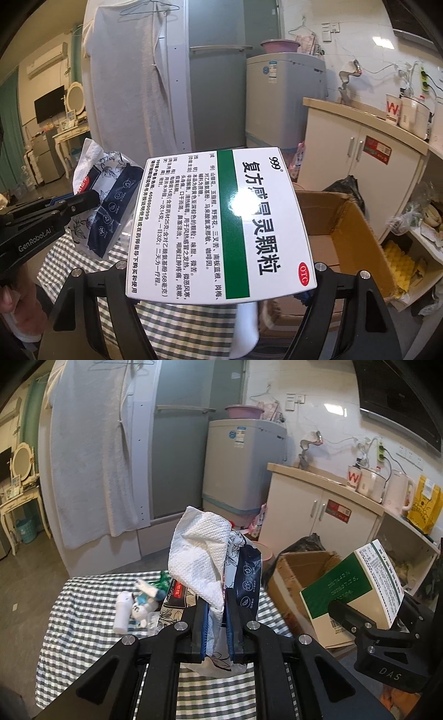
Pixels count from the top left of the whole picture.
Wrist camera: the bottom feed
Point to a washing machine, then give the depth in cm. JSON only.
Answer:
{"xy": [243, 464], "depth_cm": 96.8}

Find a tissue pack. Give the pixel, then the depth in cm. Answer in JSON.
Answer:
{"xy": [243, 573], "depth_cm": 14.6}

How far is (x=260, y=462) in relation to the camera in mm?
973

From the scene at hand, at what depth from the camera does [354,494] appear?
1.970 feet

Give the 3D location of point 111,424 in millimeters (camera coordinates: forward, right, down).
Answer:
(621, -577, -701)

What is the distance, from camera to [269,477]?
1085 mm

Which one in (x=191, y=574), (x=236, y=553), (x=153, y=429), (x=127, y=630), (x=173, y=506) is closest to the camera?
(x=191, y=574)

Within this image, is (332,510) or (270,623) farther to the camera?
(332,510)

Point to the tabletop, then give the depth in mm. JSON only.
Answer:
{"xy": [83, 625], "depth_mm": 276}

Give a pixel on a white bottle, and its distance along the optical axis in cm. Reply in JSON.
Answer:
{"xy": [122, 612], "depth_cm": 30.5}

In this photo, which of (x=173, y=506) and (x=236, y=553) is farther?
(x=173, y=506)

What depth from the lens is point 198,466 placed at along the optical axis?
126.4 centimetres

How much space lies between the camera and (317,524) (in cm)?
83.7

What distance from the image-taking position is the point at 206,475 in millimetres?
1269

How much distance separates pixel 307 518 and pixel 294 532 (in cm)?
12.5

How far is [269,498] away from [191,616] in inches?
42.68

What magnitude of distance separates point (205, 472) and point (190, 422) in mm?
443

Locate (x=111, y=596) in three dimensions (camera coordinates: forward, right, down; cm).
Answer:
(36.6, -26.1, 11.8)

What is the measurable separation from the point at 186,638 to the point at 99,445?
41.90 inches

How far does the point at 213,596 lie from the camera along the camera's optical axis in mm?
105

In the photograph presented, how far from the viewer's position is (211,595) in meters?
0.105
